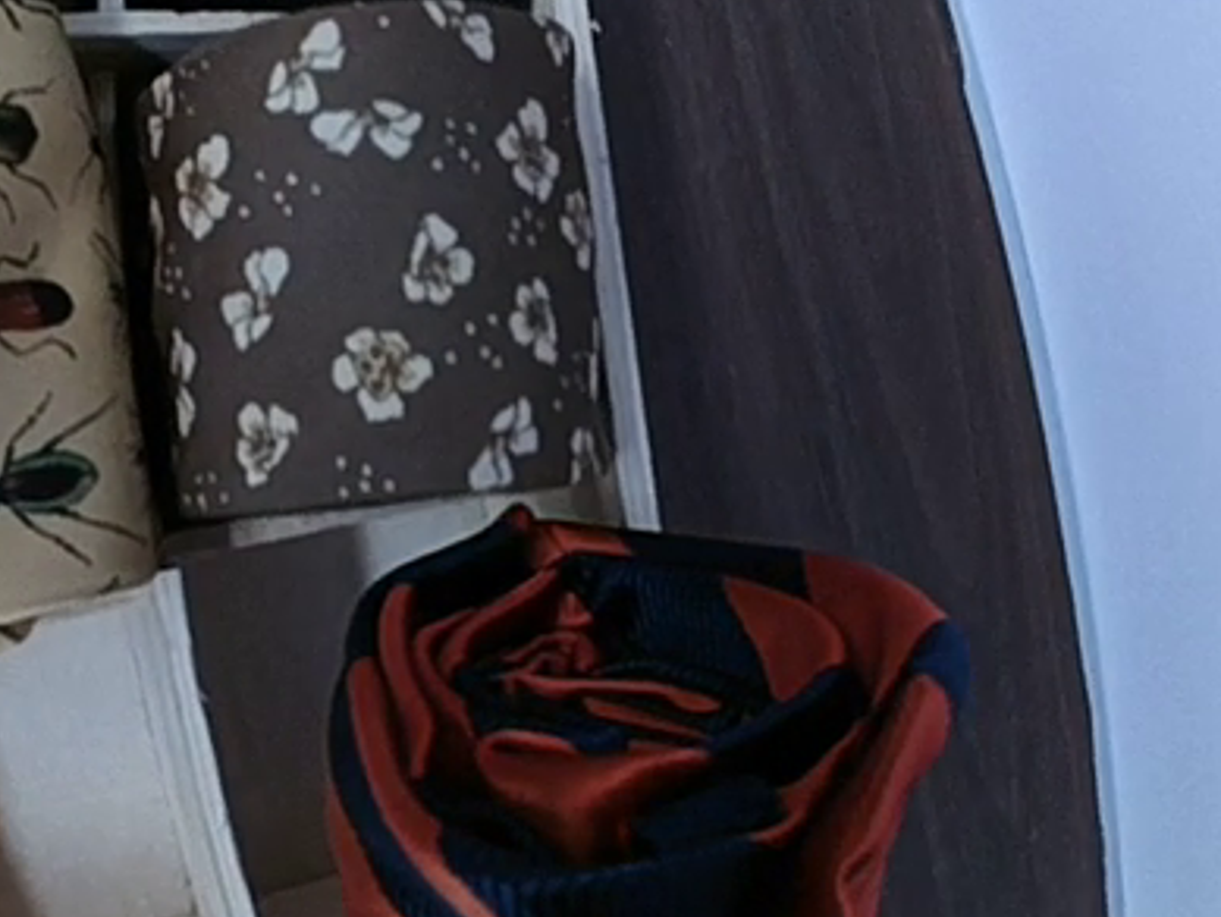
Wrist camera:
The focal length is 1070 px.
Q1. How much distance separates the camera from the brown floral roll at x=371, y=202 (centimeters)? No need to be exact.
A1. 12 centimeters.

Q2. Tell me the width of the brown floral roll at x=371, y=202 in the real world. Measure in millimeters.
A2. 59 millimeters.

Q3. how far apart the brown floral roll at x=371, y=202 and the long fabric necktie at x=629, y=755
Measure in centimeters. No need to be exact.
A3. 7 centimeters.

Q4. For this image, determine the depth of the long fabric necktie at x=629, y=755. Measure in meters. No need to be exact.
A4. 0.09 meters.

